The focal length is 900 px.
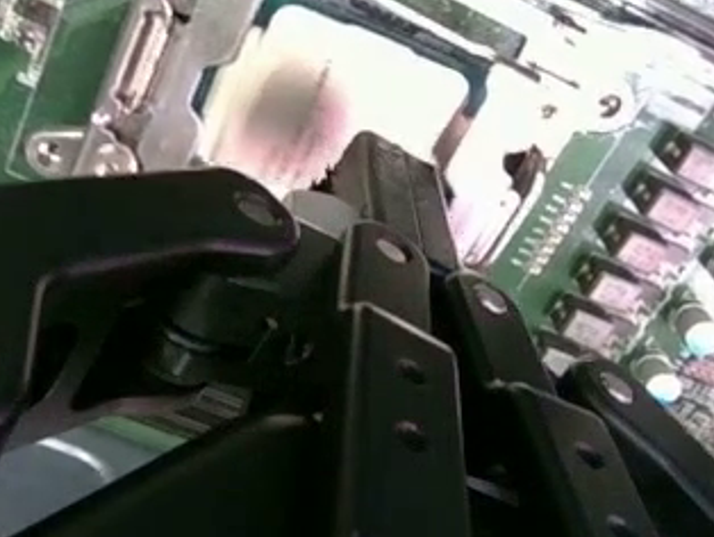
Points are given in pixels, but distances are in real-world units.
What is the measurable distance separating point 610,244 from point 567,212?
11 millimetres

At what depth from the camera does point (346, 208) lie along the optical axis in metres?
0.140

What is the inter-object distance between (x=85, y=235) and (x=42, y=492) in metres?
0.127

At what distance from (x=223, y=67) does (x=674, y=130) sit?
89 millimetres

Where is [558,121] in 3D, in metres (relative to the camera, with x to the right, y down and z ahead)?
(0.038, -0.028, 0.174)

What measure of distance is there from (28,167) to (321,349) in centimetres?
10.2

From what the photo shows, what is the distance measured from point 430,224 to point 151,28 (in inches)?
2.42

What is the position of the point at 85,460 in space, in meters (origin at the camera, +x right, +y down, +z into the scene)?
(-0.064, 0.045, 0.210)

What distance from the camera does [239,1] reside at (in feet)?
0.513

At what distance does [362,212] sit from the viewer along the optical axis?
144 millimetres

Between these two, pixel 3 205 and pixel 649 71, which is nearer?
pixel 3 205

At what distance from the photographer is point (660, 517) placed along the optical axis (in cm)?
11.1

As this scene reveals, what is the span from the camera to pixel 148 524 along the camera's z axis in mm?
72

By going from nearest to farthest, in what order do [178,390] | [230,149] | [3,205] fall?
[3,205] < [178,390] < [230,149]

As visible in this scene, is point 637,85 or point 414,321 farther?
point 637,85

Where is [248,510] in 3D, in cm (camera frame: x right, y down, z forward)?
(-0.9, 2.1, 7.8)

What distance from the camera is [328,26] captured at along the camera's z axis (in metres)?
0.157

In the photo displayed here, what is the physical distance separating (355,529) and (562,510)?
0.026 metres

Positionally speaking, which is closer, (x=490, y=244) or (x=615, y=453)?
(x=615, y=453)

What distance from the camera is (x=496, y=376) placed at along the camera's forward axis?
0.360ft

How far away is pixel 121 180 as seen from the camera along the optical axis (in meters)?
0.106

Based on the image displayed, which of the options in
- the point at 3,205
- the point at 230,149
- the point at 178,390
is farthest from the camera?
the point at 230,149

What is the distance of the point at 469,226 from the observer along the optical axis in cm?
18.1
